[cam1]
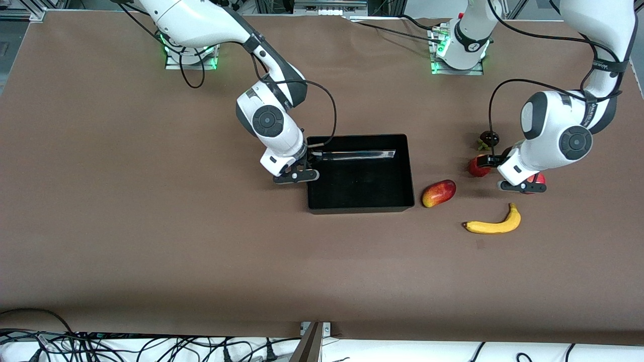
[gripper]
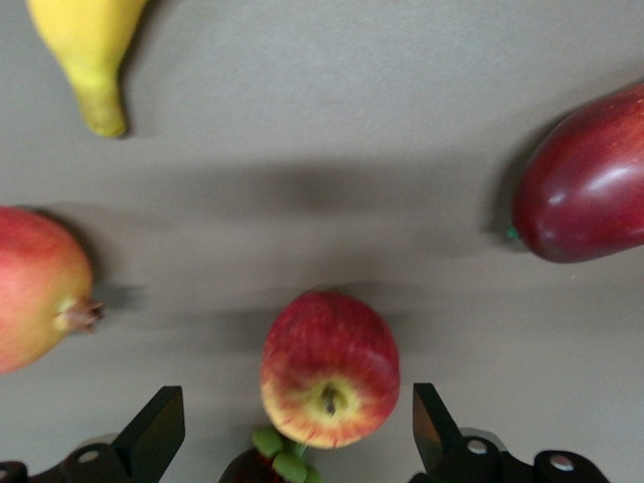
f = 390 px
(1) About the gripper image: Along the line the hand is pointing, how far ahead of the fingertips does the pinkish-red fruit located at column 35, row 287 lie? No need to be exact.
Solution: 1cm
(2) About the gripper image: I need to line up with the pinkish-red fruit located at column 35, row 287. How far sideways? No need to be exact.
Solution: 12cm to the left
